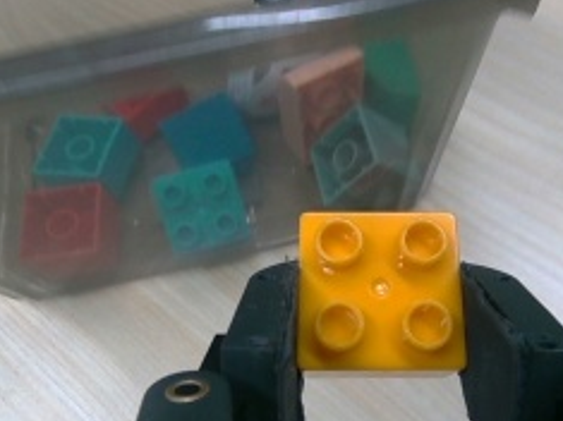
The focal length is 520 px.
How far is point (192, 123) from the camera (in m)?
0.134
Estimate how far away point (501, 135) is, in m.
0.247
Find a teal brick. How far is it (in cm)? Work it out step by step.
Pixel: (200, 202)
Opposite edges: (162, 220), (241, 198)
Apparent span = √((241 − 162)² + (220 − 198)²) = 82 px
True span ≈ 2.8 cm
Depth = focal length × true span / apparent span = 520 × 2.8 / 82 = 17.8 cm
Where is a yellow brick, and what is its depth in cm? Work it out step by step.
Pixel: (379, 312)
Opposite edges: (380, 214), (380, 369)
Apparent span = 369 − 214 = 155 px
True span ≈ 3.1 cm
Depth = focal length × true span / apparent span = 520 × 3.1 / 155 = 10.4 cm
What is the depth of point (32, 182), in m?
0.140
